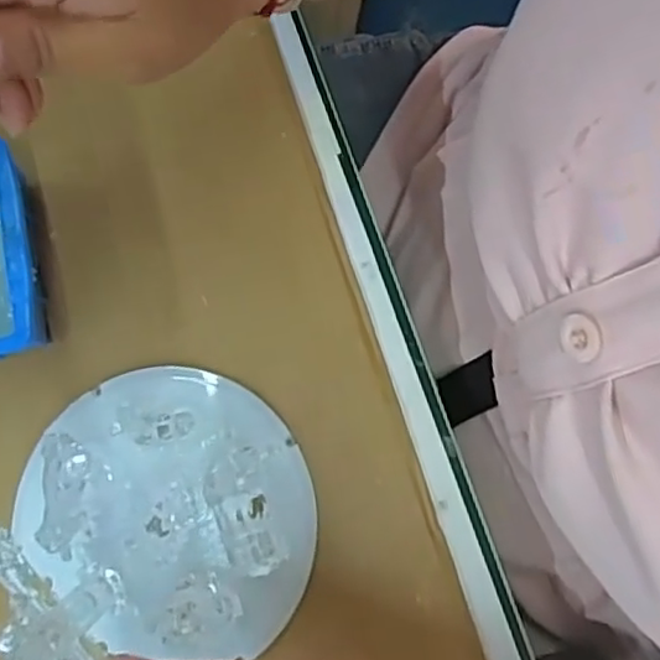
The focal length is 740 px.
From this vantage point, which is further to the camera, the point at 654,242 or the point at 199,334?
the point at 199,334

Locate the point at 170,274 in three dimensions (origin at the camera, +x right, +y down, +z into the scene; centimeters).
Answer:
(-7.8, -2.7, 35.3)

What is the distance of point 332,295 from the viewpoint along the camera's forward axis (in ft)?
1.173

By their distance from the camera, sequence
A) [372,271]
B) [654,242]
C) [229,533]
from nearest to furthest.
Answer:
[654,242] < [229,533] < [372,271]

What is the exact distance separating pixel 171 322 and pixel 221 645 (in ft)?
0.457

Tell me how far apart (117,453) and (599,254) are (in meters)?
0.213

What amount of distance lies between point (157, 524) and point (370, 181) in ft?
0.778

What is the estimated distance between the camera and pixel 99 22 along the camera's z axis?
0.204 m

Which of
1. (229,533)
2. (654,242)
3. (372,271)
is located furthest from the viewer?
(372,271)

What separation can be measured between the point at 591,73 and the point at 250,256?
7.11 inches

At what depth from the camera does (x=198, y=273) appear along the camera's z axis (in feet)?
1.162

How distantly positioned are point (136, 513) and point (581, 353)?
0.193 meters

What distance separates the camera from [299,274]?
357mm

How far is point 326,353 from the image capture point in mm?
356

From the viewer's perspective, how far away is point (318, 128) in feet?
1.208

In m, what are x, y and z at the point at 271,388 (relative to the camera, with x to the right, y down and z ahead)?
(-0.028, 0.026, 0.354)

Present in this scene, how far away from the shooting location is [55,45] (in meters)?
0.202

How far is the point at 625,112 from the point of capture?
0.217 m

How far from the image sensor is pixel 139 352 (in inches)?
13.89

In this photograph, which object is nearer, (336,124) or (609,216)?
(609,216)

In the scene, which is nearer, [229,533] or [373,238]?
[229,533]

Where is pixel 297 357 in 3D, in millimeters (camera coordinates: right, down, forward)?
(-16, 12, 356)

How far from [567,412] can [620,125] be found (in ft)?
0.309
